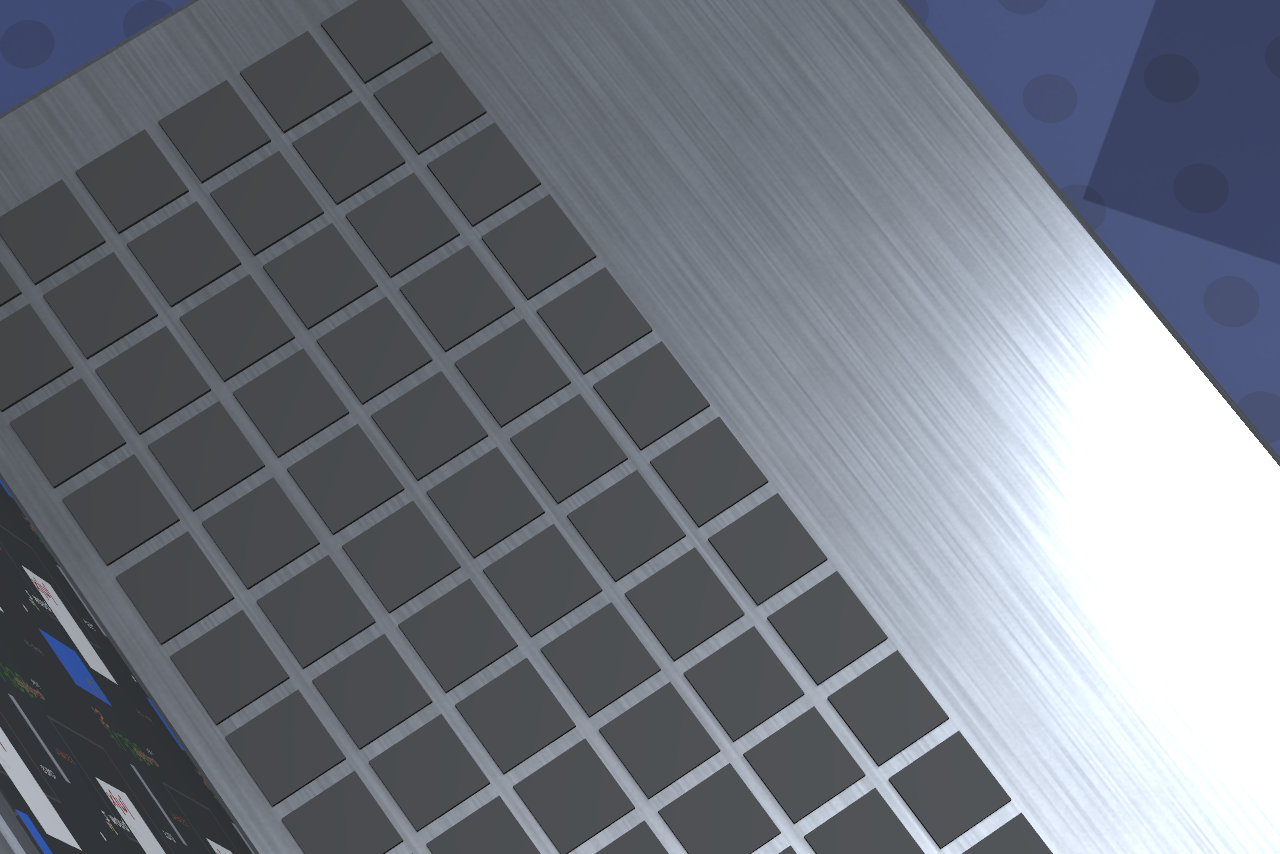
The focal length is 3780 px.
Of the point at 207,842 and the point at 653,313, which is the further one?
the point at 653,313

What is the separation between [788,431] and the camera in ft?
2.351

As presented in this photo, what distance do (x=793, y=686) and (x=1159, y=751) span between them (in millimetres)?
68

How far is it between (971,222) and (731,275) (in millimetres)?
48

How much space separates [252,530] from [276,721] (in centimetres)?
3.8

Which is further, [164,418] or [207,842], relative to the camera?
[164,418]

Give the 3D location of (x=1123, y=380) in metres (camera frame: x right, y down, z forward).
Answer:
(0.092, -0.009, 0.720)

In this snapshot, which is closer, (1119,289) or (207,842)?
(207,842)

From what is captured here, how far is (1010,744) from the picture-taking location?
69.3 cm

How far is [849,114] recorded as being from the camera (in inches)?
29.21

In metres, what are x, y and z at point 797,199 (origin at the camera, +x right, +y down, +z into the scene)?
(0.031, -0.044, 0.735)

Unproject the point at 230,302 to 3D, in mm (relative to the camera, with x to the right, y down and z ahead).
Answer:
(-79, -24, 726)

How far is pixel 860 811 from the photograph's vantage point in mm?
687

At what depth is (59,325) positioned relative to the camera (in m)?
0.725

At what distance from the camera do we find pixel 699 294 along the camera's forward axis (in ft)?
2.386

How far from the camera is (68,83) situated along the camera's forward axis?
745 millimetres

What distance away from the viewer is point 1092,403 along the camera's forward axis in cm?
71.9

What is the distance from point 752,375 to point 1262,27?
0.133m

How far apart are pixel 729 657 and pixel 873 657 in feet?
0.088

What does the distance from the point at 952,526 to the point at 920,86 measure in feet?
0.304

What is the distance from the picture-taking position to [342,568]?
70.6 centimetres
